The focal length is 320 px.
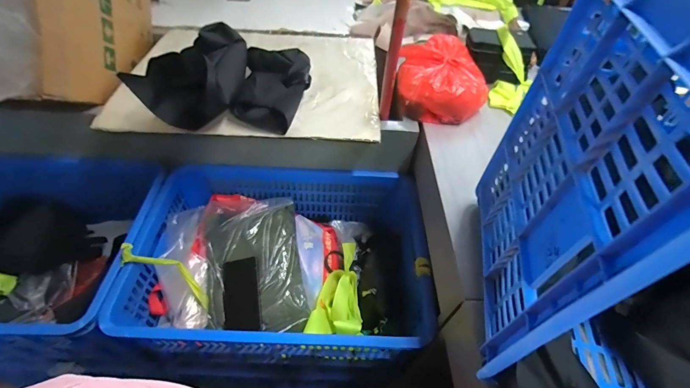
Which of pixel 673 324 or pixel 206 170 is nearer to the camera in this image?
pixel 673 324

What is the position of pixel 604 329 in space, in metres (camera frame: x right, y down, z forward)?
(0.340, 0.177, 0.419)

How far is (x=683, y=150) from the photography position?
19.3 cm

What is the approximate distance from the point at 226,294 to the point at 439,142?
0.575 metres

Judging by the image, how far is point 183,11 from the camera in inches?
40.79

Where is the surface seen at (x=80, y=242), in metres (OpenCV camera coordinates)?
(-0.738, 0.135, 0.893)

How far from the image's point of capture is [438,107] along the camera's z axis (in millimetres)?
711

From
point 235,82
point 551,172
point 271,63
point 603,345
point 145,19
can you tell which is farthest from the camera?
point 145,19

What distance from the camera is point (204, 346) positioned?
64.5 cm

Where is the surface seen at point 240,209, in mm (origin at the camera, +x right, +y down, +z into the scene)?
(-265, 39, 810)

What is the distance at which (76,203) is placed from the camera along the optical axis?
2.806 feet

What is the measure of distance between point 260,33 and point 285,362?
2.918 feet

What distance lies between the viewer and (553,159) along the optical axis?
1.118ft

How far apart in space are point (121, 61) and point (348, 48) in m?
0.573

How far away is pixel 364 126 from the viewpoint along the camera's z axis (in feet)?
2.270

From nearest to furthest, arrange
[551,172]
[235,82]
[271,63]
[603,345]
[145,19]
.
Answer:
[551,172]
[603,345]
[235,82]
[271,63]
[145,19]

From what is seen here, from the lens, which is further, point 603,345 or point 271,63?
point 271,63

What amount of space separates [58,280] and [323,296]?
0.691m

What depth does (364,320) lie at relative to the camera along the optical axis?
751 mm

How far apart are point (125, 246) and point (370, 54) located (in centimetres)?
76.3

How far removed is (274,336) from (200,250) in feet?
1.088

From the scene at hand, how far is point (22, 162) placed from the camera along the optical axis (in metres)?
0.757

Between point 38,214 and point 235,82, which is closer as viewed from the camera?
point 235,82
